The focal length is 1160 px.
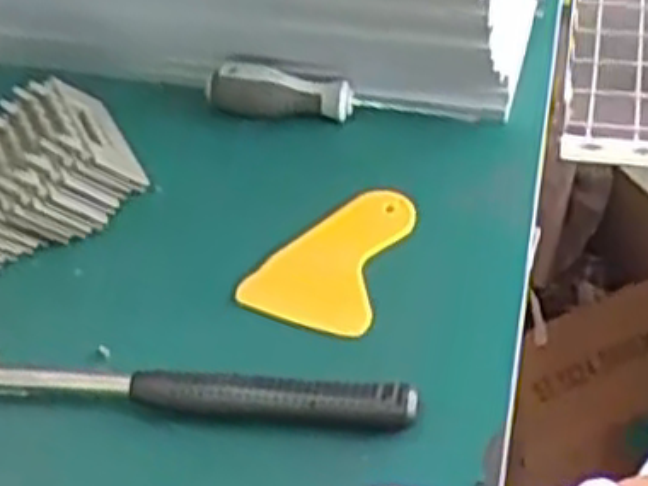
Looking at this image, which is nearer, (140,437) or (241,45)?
(140,437)

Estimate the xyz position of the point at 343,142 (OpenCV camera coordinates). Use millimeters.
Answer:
(11, -58, 673)

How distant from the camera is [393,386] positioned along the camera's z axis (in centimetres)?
52.8

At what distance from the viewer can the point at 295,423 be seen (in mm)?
530

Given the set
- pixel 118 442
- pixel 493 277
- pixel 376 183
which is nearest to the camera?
pixel 118 442

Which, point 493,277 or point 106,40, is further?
point 106,40

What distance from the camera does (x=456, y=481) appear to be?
510mm

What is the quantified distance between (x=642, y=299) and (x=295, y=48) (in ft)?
2.27

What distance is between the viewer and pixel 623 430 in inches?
46.00

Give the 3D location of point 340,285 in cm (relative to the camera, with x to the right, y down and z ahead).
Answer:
(0.8, 2.2, 59.6)

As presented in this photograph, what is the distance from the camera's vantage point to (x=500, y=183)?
65.2 cm

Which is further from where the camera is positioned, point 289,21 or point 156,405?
point 289,21

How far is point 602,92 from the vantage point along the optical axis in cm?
98.2

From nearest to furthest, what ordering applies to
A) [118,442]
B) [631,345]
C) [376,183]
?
[118,442], [376,183], [631,345]

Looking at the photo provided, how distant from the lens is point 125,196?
64.6 cm

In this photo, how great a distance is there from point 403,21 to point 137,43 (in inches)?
6.69

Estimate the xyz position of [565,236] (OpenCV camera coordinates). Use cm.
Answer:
(27.4, -0.8, 130.9)

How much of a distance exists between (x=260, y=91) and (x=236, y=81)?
0.050 feet

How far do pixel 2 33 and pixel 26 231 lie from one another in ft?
0.57

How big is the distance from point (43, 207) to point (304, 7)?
18.0cm

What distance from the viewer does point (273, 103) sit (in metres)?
0.68

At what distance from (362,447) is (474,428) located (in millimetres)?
52

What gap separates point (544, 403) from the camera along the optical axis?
1.18 meters
